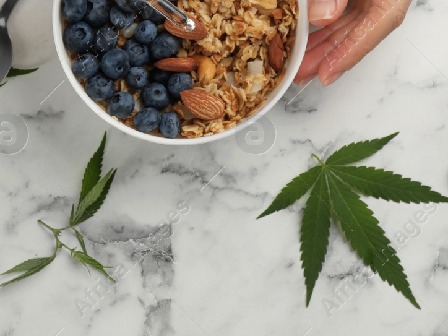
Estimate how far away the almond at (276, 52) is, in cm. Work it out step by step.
Edges: (276, 32), (276, 73)
Physical size: about 2.4 cm
Apparent size = 73 - 32 = 41 px
Focal length: about 1290 px
Depth = focal length * physical size / apparent size = 1290 * 2.4 / 41 = 75.5 cm
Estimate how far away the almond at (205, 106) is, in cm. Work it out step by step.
Edges: (180, 95), (224, 113)
Physical size: about 2.7 cm
Apparent size = sqrt((224 - 180)^2 + (113 - 95)^2) = 48 px
Depth = focal length * physical size / apparent size = 1290 * 2.7 / 48 = 72.6 cm
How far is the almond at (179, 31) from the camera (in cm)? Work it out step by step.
Edges: (163, 24), (208, 31)
Physical size: about 2.6 cm
Apparent size = sqrt((208 - 163)^2 + (31 - 24)^2) = 46 px
Depth = focal length * physical size / apparent size = 1290 * 2.6 / 46 = 72.9 cm
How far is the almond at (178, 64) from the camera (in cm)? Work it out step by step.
Edges: (154, 64), (197, 64)
Physical size: about 2.5 cm
Apparent size = 197 - 154 = 43 px
Depth = focal length * physical size / apparent size = 1290 * 2.5 / 43 = 75.0 cm
